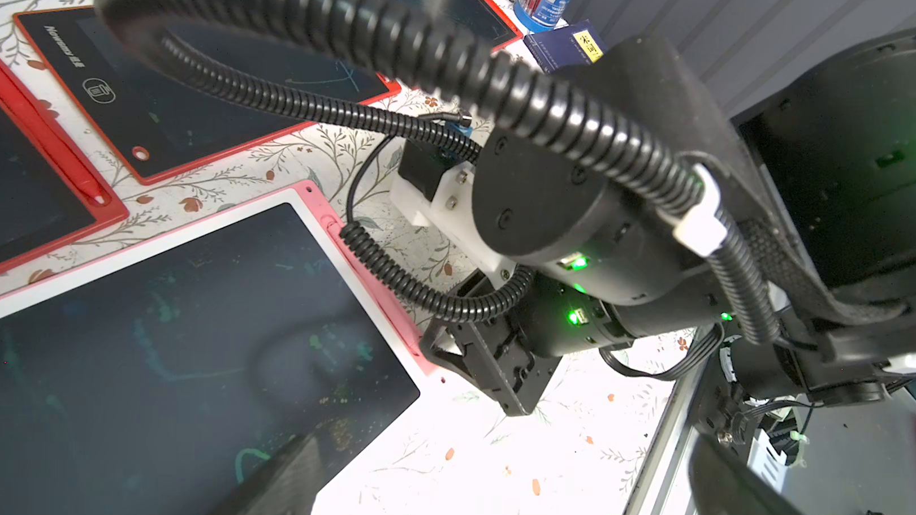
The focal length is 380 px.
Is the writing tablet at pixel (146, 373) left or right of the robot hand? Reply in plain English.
With the gripper as reference, the writing tablet at pixel (146, 373) sits to the left.
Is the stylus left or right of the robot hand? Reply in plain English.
With the gripper as reference, the stylus sits to the left.
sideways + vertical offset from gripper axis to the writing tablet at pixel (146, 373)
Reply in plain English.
The alignment correction needed for the writing tablet at pixel (146, 373) in the gripper's own frame is 7.6 inches left and 2.6 inches down.
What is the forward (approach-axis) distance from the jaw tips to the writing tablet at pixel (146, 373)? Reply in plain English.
Projected onto the approach axis, the distance from the fingertips to the writing tablet at pixel (146, 373) comes to 3.5 inches.
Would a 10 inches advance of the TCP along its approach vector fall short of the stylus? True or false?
False.
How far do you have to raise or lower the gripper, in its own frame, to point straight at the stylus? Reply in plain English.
Viewed through the wrist-mounted camera, the stylus is displaced vertically from the gripper's boresight by 1.0 inches up.
